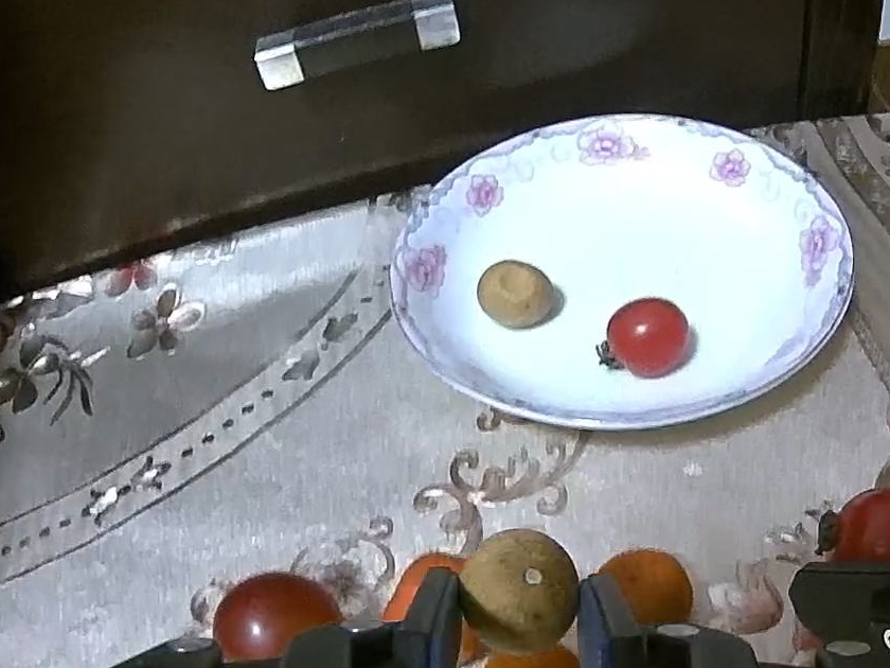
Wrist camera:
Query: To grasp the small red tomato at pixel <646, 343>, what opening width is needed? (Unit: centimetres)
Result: Best guess: 3.0 centimeters.
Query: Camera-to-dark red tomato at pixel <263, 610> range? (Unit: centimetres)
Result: It's about 20.9 centimeters away.
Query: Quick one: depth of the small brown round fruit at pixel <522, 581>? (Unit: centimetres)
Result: It's about 14.1 centimeters away.
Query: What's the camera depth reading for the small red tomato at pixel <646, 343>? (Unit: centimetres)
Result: Close to 27.1 centimeters.
